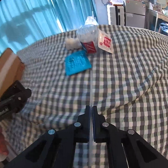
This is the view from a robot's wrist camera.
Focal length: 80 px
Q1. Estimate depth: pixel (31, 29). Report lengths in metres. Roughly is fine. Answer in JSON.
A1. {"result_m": 0.88}

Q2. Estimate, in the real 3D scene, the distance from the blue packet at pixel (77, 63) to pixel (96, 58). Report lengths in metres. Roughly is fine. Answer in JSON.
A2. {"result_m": 0.06}

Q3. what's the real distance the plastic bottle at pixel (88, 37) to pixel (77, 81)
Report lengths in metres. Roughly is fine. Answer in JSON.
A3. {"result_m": 0.12}

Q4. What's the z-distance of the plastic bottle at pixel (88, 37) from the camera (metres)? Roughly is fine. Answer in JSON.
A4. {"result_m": 0.20}

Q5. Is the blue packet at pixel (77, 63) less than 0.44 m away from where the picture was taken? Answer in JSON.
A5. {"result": true}

